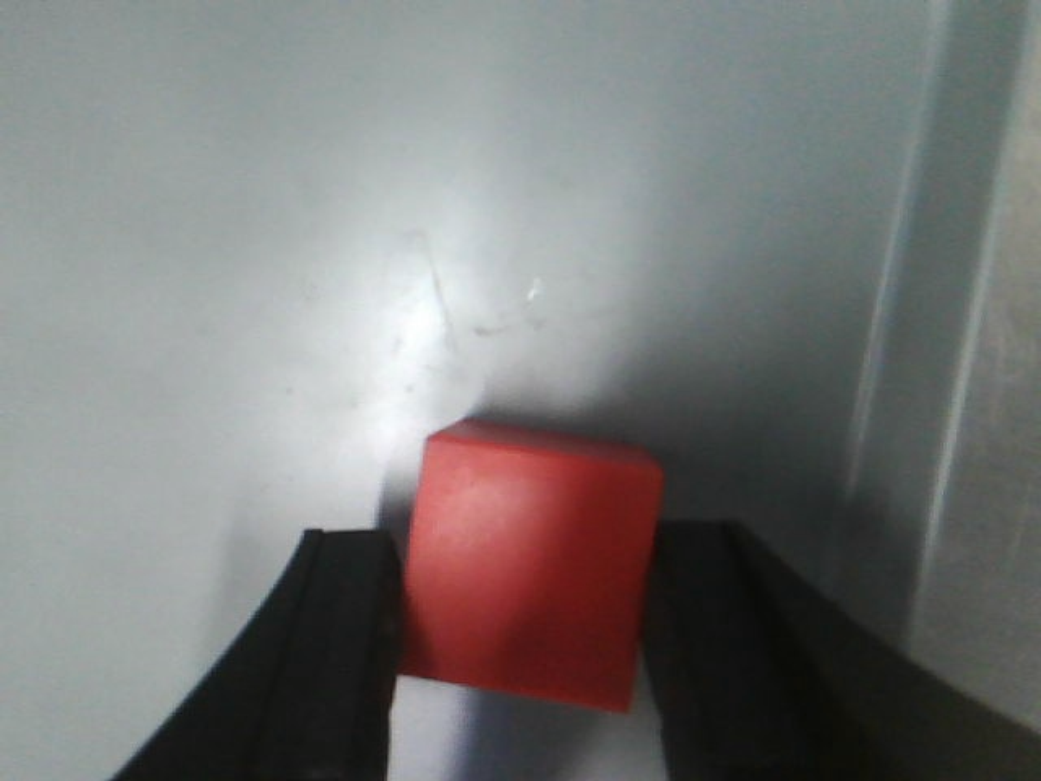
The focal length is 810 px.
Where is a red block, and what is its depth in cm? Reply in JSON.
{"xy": [532, 524], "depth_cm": 10.6}
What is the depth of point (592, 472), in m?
0.10
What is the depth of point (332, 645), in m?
0.09
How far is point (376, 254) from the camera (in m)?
0.16
